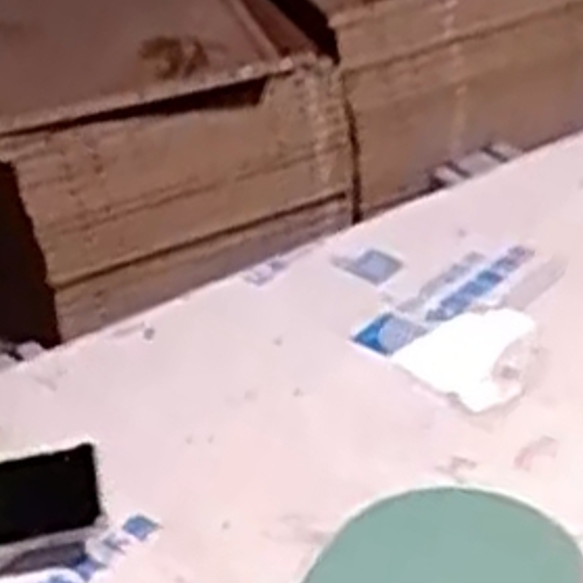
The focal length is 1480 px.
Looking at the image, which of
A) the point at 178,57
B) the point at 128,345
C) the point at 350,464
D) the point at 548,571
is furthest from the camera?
the point at 178,57

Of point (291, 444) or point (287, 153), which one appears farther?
point (287, 153)

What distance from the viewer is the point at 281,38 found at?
1352mm

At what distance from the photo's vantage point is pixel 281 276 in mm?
1014

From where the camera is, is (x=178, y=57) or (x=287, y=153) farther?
(x=287, y=153)

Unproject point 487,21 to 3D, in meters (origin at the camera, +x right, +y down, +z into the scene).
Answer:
(0.189, -0.259, 1.475)

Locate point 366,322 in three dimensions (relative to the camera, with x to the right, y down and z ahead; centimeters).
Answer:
(4.9, 2.1, 97.8)

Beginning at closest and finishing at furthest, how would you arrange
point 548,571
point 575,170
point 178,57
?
point 548,571
point 575,170
point 178,57

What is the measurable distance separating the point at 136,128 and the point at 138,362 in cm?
42.9

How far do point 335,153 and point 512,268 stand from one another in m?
0.48

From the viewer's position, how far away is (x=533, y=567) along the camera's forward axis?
811 mm

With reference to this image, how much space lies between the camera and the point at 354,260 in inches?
40.99

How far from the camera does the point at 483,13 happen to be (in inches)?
57.53

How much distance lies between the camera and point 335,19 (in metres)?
1.38

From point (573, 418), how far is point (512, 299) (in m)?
0.11

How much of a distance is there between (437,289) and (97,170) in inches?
19.16

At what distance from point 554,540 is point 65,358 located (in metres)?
0.36

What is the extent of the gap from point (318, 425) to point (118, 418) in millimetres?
128

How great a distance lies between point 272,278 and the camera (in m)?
1.01

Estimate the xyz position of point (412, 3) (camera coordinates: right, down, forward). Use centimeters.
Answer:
(11.2, -26.6, 141.4)

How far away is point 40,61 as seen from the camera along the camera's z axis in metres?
1.51

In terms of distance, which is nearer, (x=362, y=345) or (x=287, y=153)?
(x=362, y=345)

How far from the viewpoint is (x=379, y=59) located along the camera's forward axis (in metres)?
1.39
